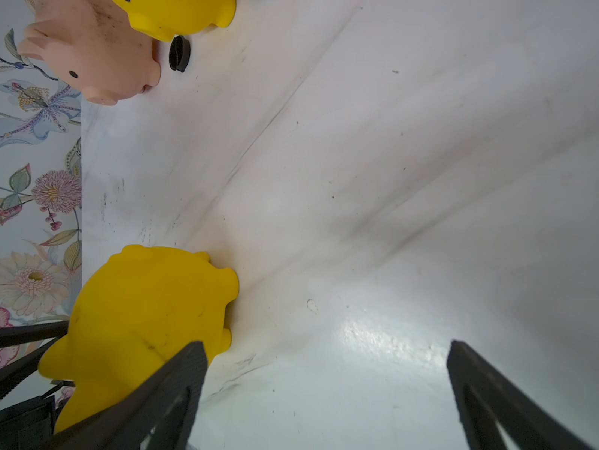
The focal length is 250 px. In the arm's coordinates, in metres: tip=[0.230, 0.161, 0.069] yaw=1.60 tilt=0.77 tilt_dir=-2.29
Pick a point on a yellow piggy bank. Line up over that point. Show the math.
Yellow piggy bank: pixel (151, 302)
Going straight down, the gripper lands at: (388, 313)
Gap right in the image ≈ -0.140 m
Gap up in the image ≈ -0.002 m
Image right, in the arm's axes = (cos(yaw), sin(yaw)) = (cos(1.60), sin(1.60)) = (-0.029, 1.000)
Image up, in the arm's axes = (-sin(yaw), cos(yaw)) = (-1.000, -0.029)
Move = gap right × image right + gap up × image up = -0.140 × (-0.029, 1.000) + (-0.002) × (-1.000, -0.029) = (0.006, -0.140) m
Goal = tip + move = (0.230, 0.161) + (0.006, -0.140) = (0.236, 0.021) m
Length of the move = √(0.006² + (-0.140)²) = 0.140 m
Already lined up (within 0.02 m)? 0.140 ≥ 0.02, so no
